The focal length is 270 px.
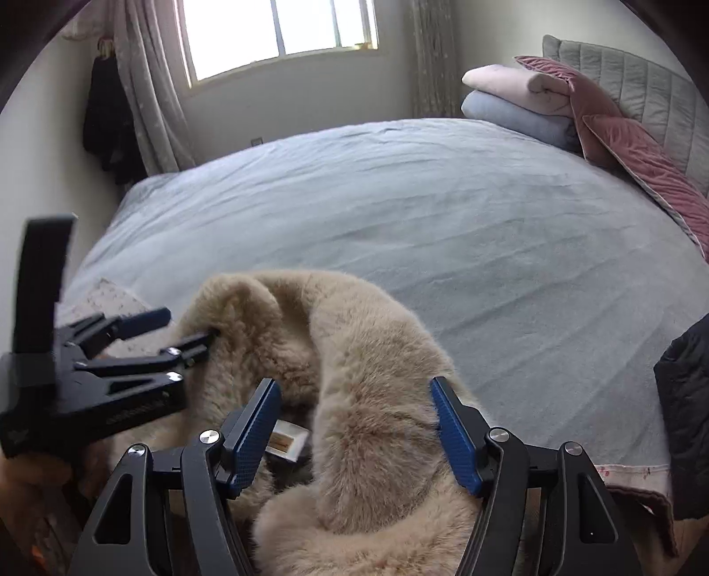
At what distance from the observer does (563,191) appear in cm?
39.0

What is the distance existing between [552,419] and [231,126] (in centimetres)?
208.0

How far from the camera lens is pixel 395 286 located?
0.27 m

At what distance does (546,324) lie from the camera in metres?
0.21

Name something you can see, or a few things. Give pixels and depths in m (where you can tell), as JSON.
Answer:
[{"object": "window", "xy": [278, 31]}, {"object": "black quilted jacket", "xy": [686, 412]}, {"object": "small sewn label", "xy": [288, 438], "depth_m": 0.139}, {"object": "collar", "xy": [367, 398], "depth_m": 0.108}]

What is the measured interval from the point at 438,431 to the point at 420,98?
6.730ft

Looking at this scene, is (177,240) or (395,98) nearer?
(177,240)

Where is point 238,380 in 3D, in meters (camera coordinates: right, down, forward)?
(-0.069, 0.047, 0.145)

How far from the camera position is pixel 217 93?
4.073 ft

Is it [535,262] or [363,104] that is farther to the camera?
[363,104]

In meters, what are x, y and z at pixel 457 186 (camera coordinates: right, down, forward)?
(0.172, -0.194, 0.403)

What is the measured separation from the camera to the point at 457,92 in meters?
1.37

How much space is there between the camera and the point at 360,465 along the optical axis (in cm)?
9.2

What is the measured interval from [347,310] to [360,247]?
0.605 feet

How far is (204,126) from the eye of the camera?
136.4 centimetres

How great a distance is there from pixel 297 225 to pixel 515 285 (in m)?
0.29

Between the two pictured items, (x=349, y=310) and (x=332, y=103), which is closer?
(x=349, y=310)

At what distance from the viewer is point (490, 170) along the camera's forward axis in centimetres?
43.9
